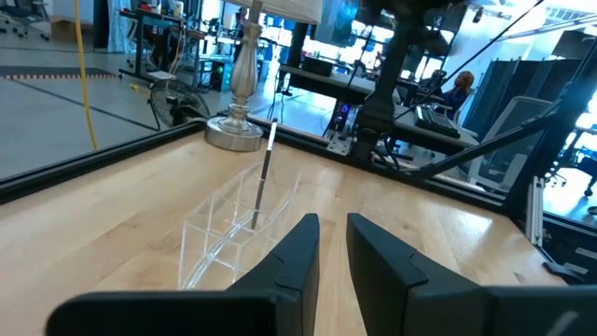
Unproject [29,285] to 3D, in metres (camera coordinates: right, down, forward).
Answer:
(-0.227, 0.095, 0.250)

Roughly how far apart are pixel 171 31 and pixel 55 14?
7.771ft

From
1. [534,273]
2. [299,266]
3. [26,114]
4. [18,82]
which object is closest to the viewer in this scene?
[299,266]

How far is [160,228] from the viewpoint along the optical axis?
356mm

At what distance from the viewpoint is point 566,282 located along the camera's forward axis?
47.8cm

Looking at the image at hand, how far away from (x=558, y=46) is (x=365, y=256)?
15.543 feet

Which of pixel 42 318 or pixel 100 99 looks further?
pixel 100 99

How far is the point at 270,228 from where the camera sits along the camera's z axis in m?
0.413

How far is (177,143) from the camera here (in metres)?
0.596

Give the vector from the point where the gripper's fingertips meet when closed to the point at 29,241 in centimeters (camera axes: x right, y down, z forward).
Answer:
(-27.4, 4.8, 18.2)

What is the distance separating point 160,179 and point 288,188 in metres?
0.208

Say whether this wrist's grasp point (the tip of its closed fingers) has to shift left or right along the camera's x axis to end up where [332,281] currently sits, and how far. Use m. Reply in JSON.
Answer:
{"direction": "right", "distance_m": 0.026}

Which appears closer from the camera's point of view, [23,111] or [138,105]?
[23,111]

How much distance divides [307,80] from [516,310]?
3.840 ft

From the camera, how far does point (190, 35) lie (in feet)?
12.872

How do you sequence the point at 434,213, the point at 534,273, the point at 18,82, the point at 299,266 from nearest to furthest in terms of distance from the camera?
the point at 299,266
the point at 534,273
the point at 434,213
the point at 18,82

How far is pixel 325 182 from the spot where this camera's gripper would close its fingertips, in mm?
493

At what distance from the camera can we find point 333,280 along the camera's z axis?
0.347 meters

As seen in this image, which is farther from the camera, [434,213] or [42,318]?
[434,213]

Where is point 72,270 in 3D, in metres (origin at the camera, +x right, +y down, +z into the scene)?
(-0.209, 0.090, 0.274)

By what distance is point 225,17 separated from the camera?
169.56 inches

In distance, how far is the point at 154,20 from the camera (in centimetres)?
393.1

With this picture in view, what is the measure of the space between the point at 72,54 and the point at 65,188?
5754 millimetres

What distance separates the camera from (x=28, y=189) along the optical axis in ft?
1.157

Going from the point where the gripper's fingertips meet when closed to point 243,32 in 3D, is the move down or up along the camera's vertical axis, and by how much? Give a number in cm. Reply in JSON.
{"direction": "up", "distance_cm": 29.3}

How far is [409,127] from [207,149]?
763 millimetres

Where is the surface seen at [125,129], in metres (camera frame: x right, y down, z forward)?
(-1.594, -0.387, 2.732)
